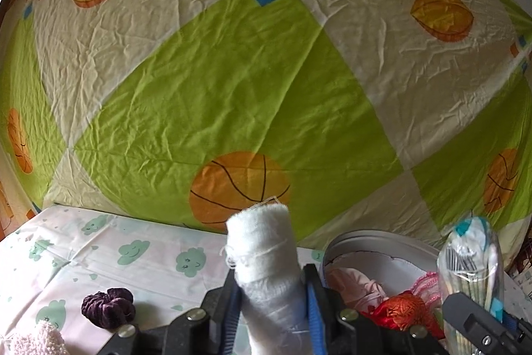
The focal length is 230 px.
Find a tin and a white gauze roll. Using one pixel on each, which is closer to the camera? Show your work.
Tin: pixel (379, 241), depth ~ 37.0 cm
White gauze roll: pixel (268, 283), depth ~ 9.7 cm
Comparison: 9.7 < 37.0
Closer to the camera: white gauze roll
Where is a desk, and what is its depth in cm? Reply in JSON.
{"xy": [88, 256], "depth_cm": 26.7}
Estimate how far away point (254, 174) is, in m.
0.31
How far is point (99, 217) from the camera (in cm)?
35.9
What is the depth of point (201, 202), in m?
0.34
